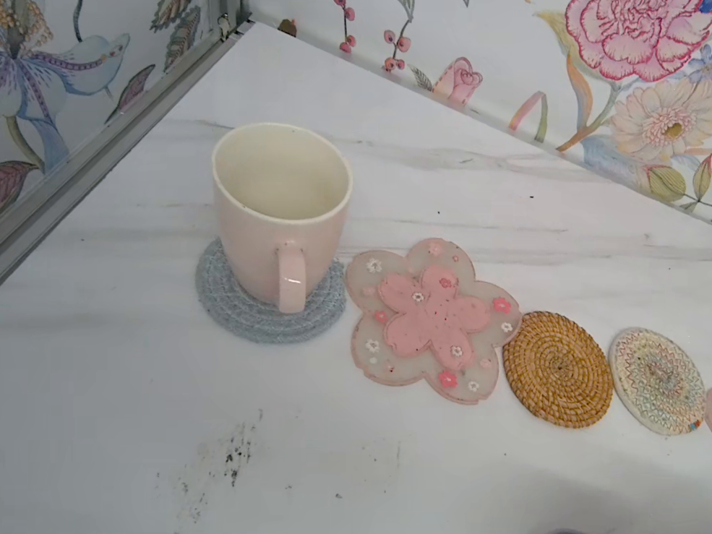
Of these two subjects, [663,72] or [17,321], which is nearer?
[17,321]

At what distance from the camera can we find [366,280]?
420 millimetres

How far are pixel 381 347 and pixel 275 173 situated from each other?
139 mm

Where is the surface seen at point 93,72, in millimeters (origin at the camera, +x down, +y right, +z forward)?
(-155, -216, 513)

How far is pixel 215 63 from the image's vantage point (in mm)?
559

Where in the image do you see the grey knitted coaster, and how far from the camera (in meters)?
(239, 320), 0.378 meters

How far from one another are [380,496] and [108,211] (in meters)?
0.281

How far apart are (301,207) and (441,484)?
0.208 meters

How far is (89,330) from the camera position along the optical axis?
0.365 m

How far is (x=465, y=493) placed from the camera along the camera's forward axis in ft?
1.063

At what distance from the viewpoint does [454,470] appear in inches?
13.12

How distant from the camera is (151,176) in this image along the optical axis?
45.2 centimetres

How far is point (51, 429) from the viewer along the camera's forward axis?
1.070 feet

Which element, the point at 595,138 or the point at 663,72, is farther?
the point at 595,138

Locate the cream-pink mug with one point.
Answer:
(277, 207)

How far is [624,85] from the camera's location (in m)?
0.552

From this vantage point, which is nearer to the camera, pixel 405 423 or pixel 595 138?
pixel 405 423

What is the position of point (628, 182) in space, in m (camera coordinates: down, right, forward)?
(-0.114, 0.381, 0.623)

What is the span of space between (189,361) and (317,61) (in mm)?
372
